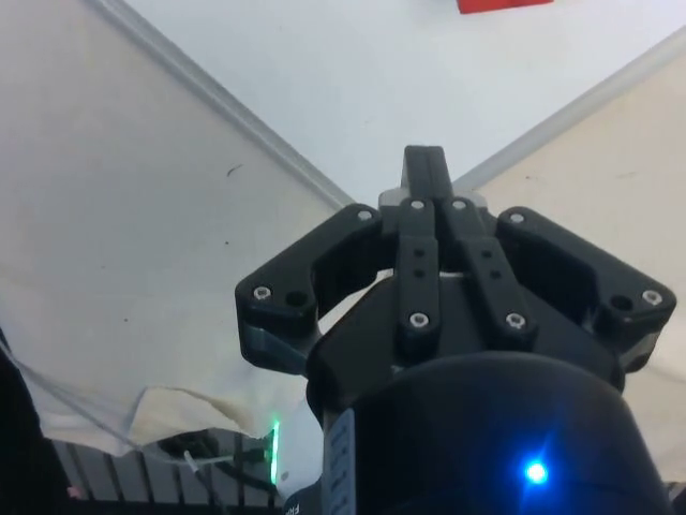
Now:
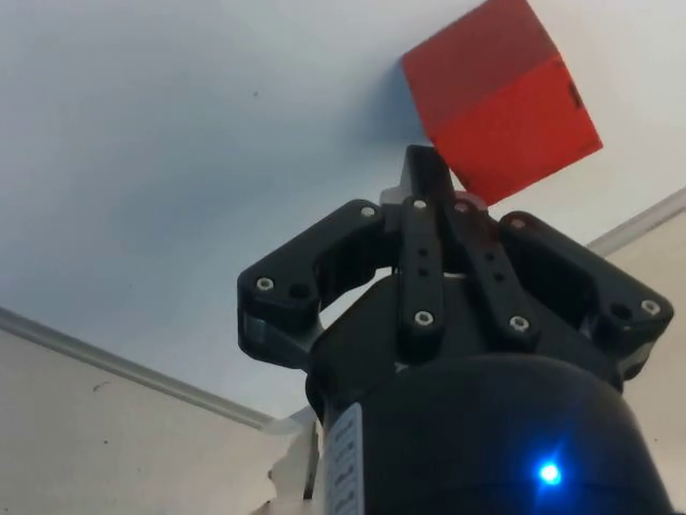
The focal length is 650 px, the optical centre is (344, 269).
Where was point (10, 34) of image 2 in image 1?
out of view
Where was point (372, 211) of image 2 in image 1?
moved
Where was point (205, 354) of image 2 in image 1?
[331, 131]
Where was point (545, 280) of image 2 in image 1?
moved
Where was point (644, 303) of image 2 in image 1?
moved
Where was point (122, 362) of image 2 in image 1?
[259, 130]
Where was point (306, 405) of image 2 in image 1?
hidden
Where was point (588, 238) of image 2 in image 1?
out of view
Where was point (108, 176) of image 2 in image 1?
out of view
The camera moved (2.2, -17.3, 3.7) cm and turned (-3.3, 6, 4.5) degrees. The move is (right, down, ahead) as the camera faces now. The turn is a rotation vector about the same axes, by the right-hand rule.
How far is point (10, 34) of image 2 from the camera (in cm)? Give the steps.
Match in image 1: out of view, so can't triangulate
Depth ≈ 23.8 cm
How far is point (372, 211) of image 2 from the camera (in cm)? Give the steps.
Match in image 1: it moved, so can't triangulate
Depth ≈ 18.3 cm
